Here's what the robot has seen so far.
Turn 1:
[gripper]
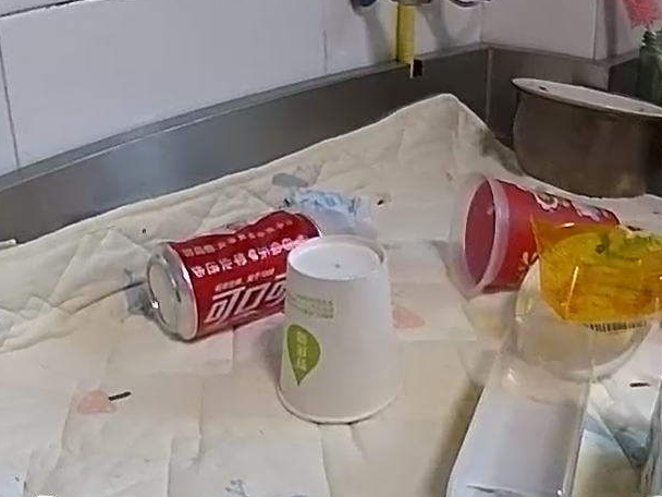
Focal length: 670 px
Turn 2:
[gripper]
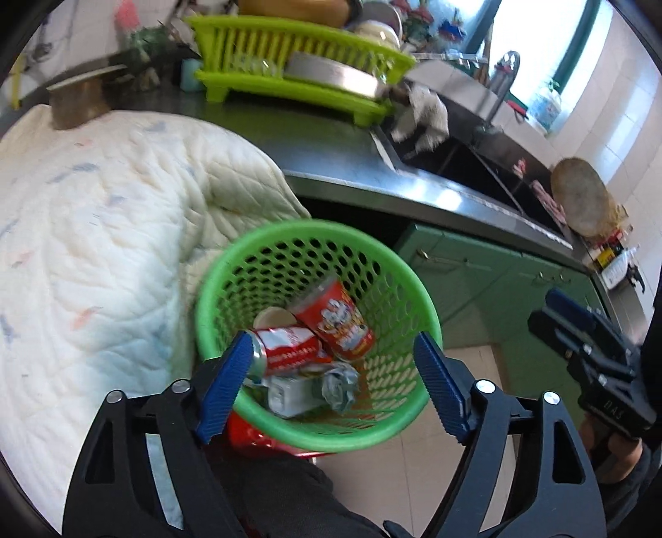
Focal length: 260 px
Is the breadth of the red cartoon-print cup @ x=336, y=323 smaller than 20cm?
Yes.

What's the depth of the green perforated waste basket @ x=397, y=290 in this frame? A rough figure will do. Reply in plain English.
It's about 34cm away.

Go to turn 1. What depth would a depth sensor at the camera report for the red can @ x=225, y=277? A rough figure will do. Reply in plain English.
Somewhere near 41cm.

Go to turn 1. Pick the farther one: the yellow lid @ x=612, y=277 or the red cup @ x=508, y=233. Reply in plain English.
The red cup is further.

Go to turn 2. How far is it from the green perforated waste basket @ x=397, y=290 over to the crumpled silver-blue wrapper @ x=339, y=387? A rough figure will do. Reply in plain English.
It's about 16cm.

